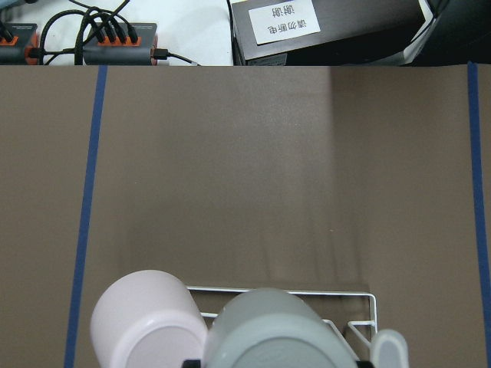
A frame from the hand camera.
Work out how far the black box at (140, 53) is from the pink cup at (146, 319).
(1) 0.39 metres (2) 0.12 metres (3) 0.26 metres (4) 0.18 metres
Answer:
(1) 0.39 metres
